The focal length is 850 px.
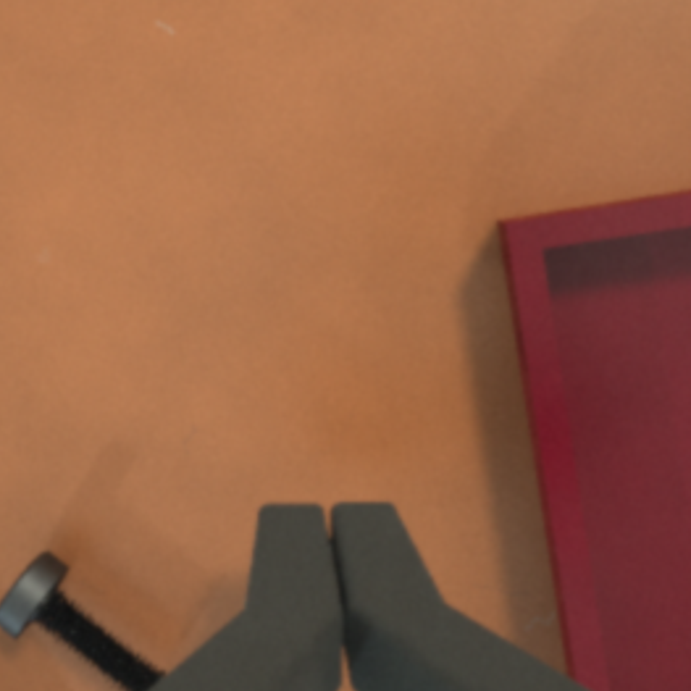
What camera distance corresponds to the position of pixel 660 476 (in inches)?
5.79

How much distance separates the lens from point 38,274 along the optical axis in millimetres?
153

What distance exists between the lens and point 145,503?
15.9 centimetres

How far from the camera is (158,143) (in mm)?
147

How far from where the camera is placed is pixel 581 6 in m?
0.14

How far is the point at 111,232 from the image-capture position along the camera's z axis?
0.15 meters

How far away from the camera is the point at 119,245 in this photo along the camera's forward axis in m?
0.15
